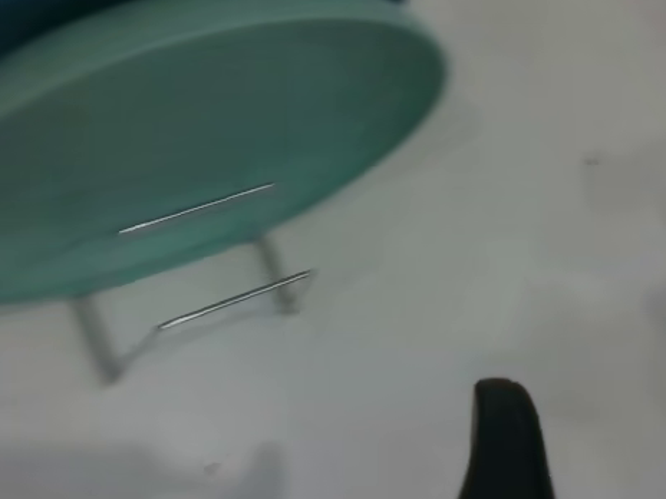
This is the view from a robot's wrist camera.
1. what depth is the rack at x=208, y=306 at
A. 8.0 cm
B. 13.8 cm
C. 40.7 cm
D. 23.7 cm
C
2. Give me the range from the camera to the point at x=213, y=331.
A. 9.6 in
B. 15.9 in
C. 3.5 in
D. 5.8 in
B
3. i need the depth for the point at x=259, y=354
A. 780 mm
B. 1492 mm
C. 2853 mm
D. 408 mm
D
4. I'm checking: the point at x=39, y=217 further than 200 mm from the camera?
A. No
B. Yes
B
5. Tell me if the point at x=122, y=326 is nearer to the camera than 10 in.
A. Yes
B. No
B
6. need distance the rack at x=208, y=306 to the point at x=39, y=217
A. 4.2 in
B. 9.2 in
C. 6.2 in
A
